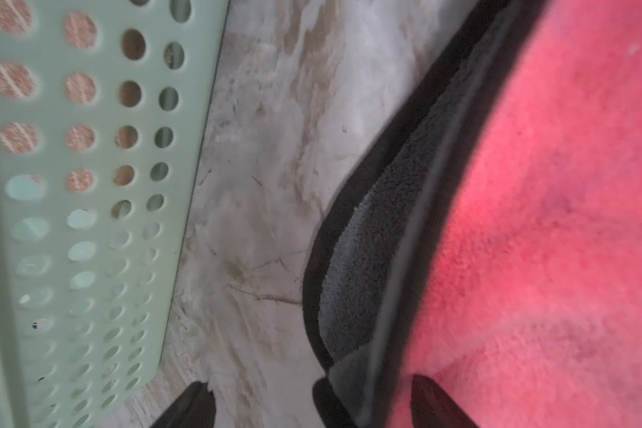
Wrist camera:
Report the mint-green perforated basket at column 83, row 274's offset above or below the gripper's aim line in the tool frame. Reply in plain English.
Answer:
Move the gripper 2.1 cm up.
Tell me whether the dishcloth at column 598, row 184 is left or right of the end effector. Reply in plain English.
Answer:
right
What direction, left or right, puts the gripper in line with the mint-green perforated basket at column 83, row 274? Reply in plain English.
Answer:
I'm going with left.
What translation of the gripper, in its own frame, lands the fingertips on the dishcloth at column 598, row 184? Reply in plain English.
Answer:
Go 7.1 cm right, 6.4 cm up and 0.7 cm forward.
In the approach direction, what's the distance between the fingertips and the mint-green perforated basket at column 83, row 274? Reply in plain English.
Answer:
Estimated 3.0 cm.
